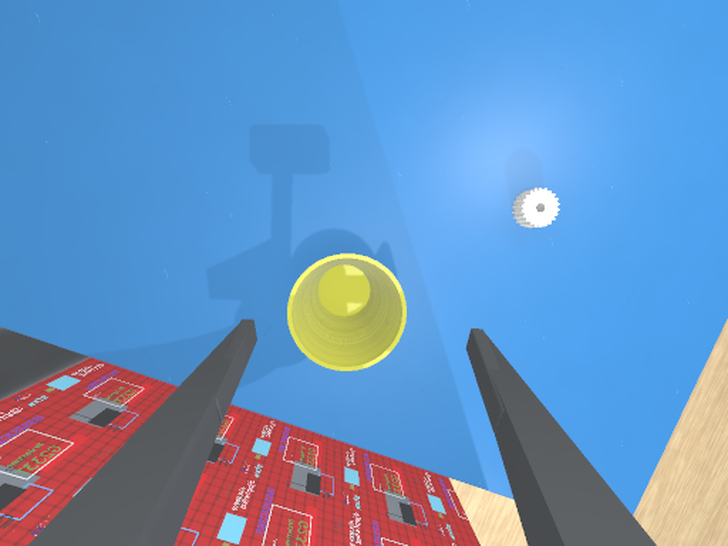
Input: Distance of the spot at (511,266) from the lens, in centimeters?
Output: About 34.9 centimeters.
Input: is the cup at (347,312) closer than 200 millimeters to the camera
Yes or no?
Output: no
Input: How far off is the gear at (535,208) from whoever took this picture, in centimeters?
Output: 32.5 centimeters from the camera.
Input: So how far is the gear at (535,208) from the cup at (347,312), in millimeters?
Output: About 205 millimeters, straight-line.
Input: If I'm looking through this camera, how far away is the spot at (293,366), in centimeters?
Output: Around 34.1 centimeters.
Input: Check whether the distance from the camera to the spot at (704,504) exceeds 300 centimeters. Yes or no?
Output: no
